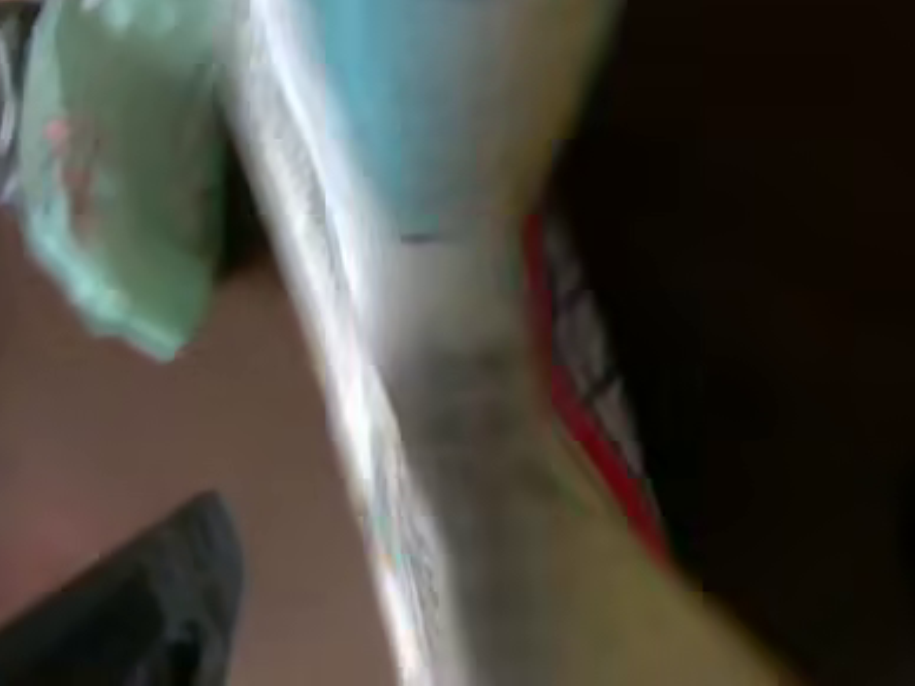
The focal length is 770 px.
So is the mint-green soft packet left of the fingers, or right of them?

left

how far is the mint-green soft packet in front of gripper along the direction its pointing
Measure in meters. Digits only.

0.107

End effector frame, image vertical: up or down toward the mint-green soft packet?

up

